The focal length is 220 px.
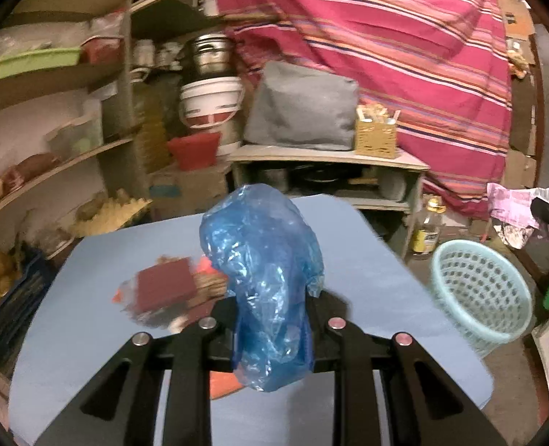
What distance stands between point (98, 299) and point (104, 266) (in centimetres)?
10.0

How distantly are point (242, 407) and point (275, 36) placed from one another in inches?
50.54

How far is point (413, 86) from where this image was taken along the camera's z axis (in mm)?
818

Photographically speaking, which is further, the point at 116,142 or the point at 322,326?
the point at 116,142

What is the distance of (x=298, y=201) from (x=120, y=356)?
53.5cm

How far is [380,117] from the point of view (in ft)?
2.337

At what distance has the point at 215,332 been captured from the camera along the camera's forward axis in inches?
2.74

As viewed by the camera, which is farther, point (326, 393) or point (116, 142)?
point (116, 142)

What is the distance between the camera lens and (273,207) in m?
0.132

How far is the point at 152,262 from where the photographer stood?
377 mm

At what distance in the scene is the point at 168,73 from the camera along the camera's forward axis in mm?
879

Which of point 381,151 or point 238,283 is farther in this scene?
point 381,151

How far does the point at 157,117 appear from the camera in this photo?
0.835 m

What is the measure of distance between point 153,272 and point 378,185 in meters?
0.923

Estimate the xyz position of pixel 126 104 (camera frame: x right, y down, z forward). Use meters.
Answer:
(-0.541, -0.436, 0.605)

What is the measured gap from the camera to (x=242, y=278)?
0.092 metres

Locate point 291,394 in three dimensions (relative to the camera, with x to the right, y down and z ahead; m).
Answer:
(0.019, 0.177, 0.180)

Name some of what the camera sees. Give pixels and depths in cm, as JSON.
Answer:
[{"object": "blue table", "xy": [361, 246], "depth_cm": 39.2}, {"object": "low shelf", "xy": [325, 158], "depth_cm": 75.0}, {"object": "striped red cloth", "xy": [397, 57], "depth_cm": 76.5}, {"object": "blue plastic bag", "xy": [267, 275], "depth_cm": 9.2}]
